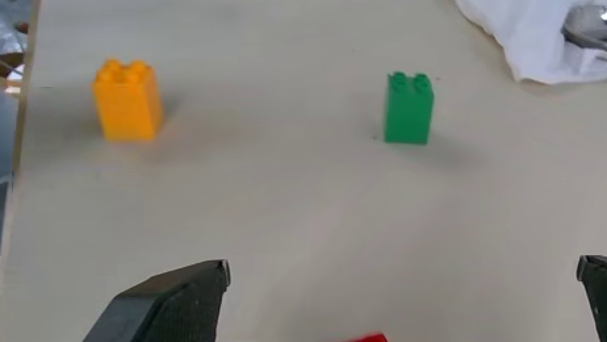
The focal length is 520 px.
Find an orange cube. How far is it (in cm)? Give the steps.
Location: (125, 90)
Edge pixels: (128, 66), (128, 140)
Size in the image = 140 - 66 = 74 px
Real size ~ 4.7 cm
Depth = focal length * real size / size in the image = 520 * 4.7 / 74 = 33.0 cm
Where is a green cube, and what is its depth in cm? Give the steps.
Location: (409, 105)
Edge pixels: (407, 142), (411, 77)
Size in the image = sqrt((411 - 407)**2 + (142 - 77)**2) = 65 px
Real size ~ 4.4 cm
Depth = focal length * real size / size in the image = 520 * 4.4 / 65 = 35.2 cm
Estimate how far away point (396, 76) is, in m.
0.357
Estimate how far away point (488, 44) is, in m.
0.548
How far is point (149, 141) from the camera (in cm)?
34.0
